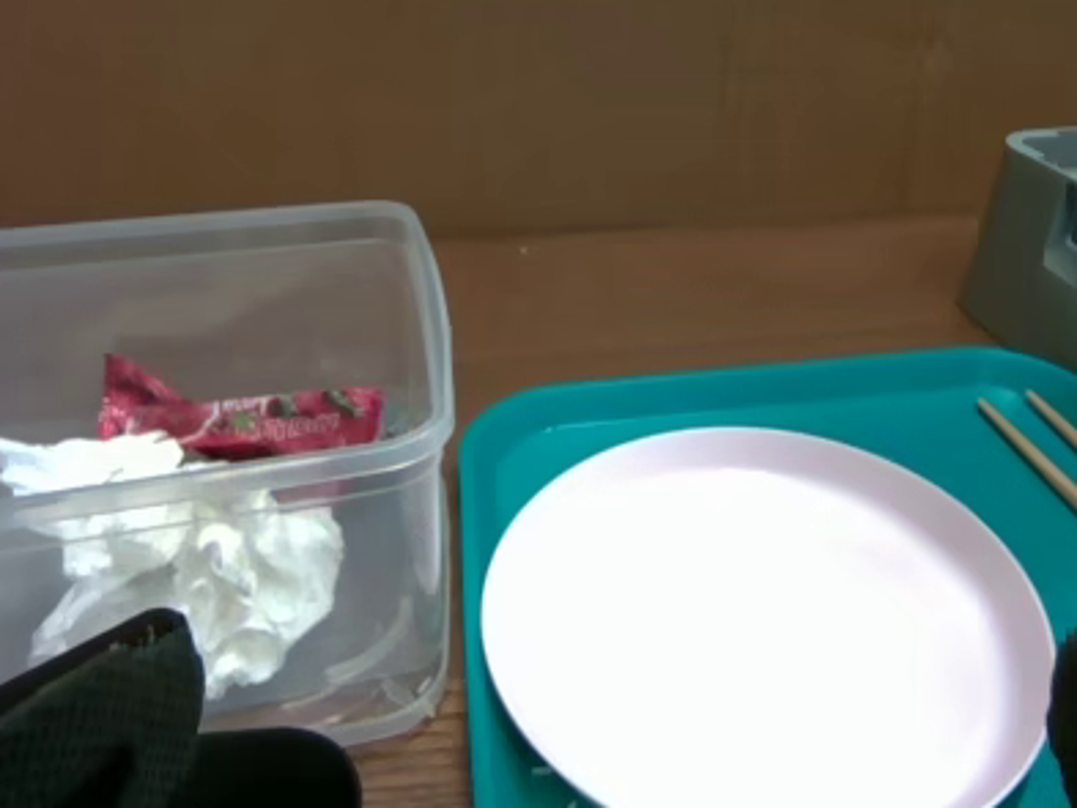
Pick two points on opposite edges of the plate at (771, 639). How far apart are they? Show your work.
Physical size ≈ 18.3 cm
Edge pixels: (480, 631), (1050, 631)
Size in pixels = 1050 - 480 = 570 px
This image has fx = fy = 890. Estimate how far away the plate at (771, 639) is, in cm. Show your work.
Distance = focal length × physical size / size in pixels = 890 × 18.3 / 570 = 28.6 cm
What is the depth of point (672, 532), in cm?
34.5
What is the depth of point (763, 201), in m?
0.633
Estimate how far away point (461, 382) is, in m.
0.453
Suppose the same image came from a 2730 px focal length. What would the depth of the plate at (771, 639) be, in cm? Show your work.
Distance = focal length × physical size / size in pixels = 2730 × 18.3 / 570 = 87.6 cm
